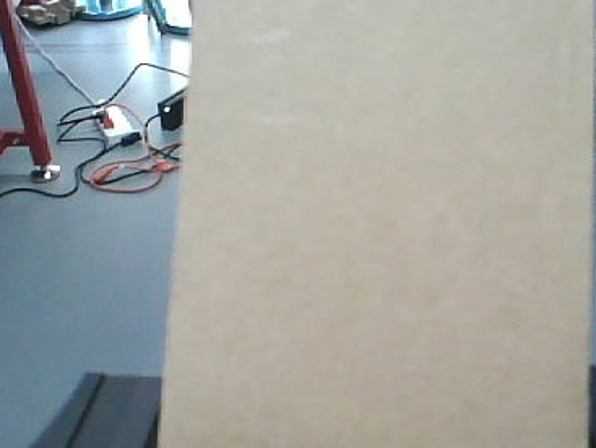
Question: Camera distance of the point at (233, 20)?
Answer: 3.4 in

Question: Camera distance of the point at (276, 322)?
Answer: 3.3 in

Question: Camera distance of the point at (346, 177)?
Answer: 3.3 in

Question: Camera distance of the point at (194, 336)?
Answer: 3.4 in

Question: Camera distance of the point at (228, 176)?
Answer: 3.4 in

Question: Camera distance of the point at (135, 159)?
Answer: 94.7 in

